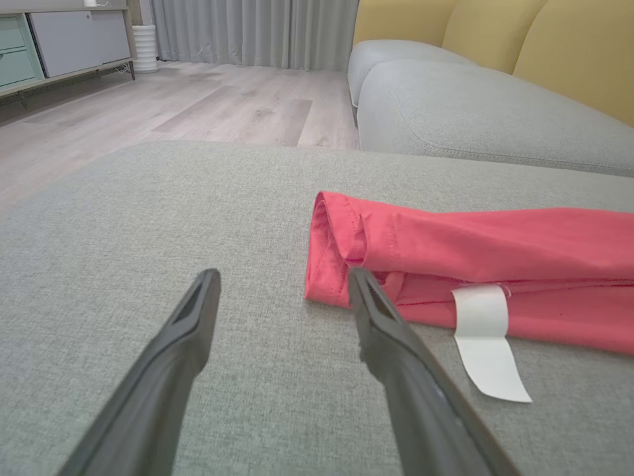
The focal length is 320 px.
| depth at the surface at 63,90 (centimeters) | 204.2 |
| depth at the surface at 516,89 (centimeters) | 92.4 |
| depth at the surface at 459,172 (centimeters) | 35.6 |
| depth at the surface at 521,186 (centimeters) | 33.3 |
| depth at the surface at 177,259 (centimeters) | 20.5 |
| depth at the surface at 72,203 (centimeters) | 26.2 |
